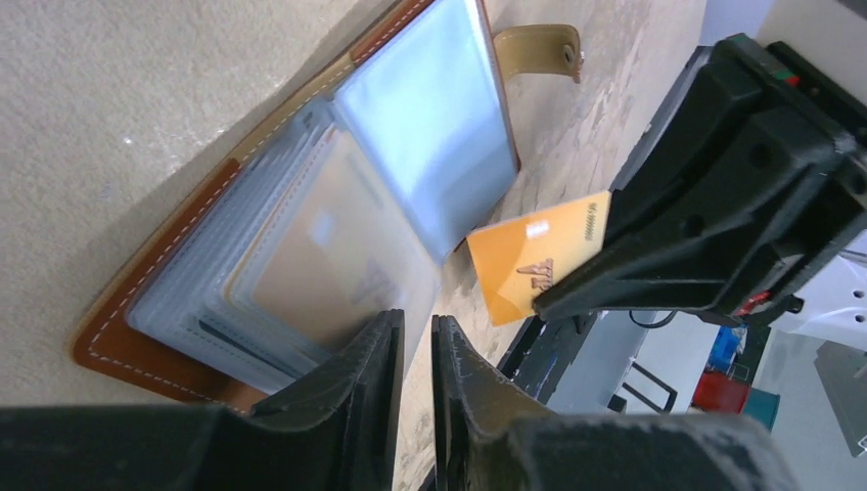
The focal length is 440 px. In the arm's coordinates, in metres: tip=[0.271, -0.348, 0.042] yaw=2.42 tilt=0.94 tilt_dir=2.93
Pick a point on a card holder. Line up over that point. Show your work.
Card holder: pixel (534, 48)
Spot straight below the gripper: (351, 288)
Error right in the image ≈ 0.080 m
Error up in the image ≈ 0.084 m
Image right, in the arm's axes = (cos(yaw), sin(yaw)) = (cos(2.42), sin(2.42)) = (-0.751, 0.661)
Image up, in the arm's axes = (-sin(yaw), cos(yaw)) = (-0.661, -0.751)
Move = error right × image right + error up × image up = 0.080 × (-0.751, 0.661) + 0.084 × (-0.661, -0.751) = (-0.116, -0.010) m
Goal = tip + move = (0.271, -0.348) + (-0.116, -0.010) = (0.155, -0.358) m
Length of the move = √((-0.116)² + (-0.010)²) = 0.116 m
Lined up to begin with (within 0.02 m)? 0.116 ≥ 0.02, so no
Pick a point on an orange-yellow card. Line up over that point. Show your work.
Orange-yellow card: pixel (528, 250)
Spot straight below the gripper: (351, 288)
Error right in the image ≈ 0.059 m
Error up in the image ≈ 0.009 m
Image right, in the arm's axes = (cos(yaw), sin(yaw)) = (cos(2.42), sin(2.42)) = (-0.751, 0.661)
Image up, in the arm's axes = (-sin(yaw), cos(yaw)) = (-0.661, -0.751)
Move = error right × image right + error up × image up = 0.059 × (-0.751, 0.661) + 0.009 × (-0.661, -0.751) = (-0.050, 0.032) m
Goal = tip + move = (0.271, -0.348) + (-0.050, 0.032) = (0.221, -0.316) m
Length of the move = √((-0.050)² + 0.032²) = 0.059 m
Lined up to begin with (within 0.02 m)? 0.059 ≥ 0.02, so no
